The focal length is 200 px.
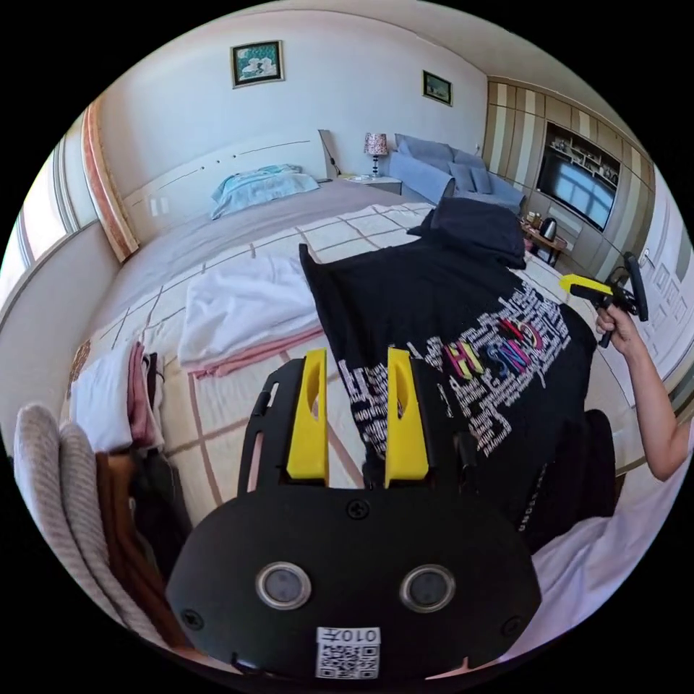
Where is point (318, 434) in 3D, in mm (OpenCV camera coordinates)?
(-12, 30, 74)

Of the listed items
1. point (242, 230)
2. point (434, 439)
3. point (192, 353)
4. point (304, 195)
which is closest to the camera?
point (434, 439)

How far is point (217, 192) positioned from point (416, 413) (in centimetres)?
189.4

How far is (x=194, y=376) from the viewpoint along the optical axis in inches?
11.49

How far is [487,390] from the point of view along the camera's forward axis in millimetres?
255

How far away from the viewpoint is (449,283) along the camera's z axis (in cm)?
39.1

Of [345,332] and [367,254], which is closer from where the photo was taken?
[345,332]

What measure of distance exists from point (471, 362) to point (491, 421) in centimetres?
9.7

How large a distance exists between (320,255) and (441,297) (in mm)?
325

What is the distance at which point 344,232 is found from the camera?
58.8cm

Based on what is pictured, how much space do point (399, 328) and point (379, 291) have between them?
0.099m

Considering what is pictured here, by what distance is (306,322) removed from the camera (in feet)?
0.986

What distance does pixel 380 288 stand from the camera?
1.273 ft

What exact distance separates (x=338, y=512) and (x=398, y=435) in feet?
0.120

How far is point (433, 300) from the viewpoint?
0.361 m

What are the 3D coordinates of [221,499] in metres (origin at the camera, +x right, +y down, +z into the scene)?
(-0.160, 0.182, 0.184)

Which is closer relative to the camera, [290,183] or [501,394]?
[501,394]

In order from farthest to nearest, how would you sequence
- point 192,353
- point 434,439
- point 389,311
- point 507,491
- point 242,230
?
point 242,230 → point 389,311 → point 192,353 → point 507,491 → point 434,439

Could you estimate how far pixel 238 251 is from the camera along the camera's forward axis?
564 millimetres

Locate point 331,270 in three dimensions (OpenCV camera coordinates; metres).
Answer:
(-0.040, -0.190, 0.436)

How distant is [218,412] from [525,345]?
538 millimetres

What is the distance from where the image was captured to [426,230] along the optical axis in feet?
1.816

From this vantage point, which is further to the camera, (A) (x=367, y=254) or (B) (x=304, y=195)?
(B) (x=304, y=195)
